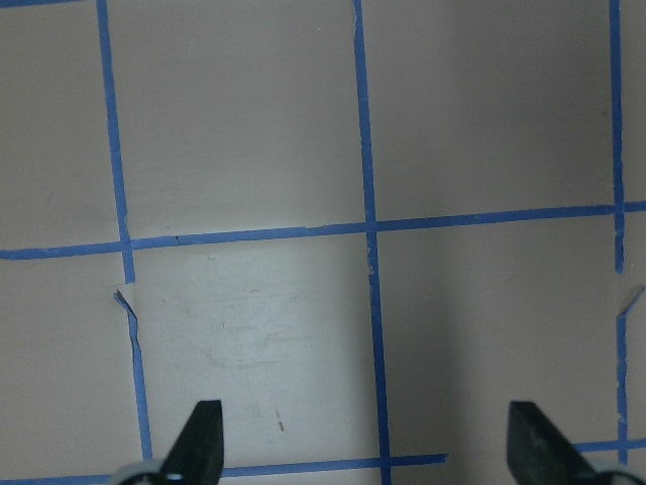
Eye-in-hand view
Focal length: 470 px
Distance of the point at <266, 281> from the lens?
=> about 464 mm
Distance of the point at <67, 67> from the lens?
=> about 448 mm
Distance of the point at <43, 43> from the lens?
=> about 447 mm
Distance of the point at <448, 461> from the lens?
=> about 478 mm
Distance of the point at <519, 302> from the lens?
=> about 464 mm
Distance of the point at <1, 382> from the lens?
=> about 474 mm
